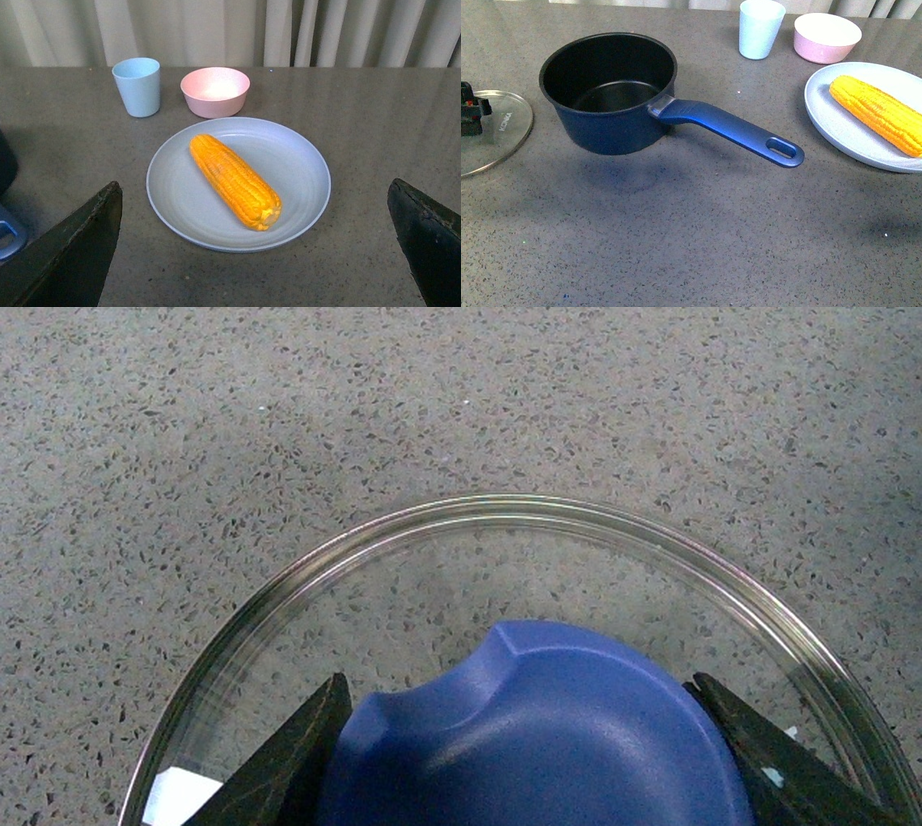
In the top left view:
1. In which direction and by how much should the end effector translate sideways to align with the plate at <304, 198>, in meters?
0.09 m right
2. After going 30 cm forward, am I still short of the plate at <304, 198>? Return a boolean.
False
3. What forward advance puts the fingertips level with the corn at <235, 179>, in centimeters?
20 cm
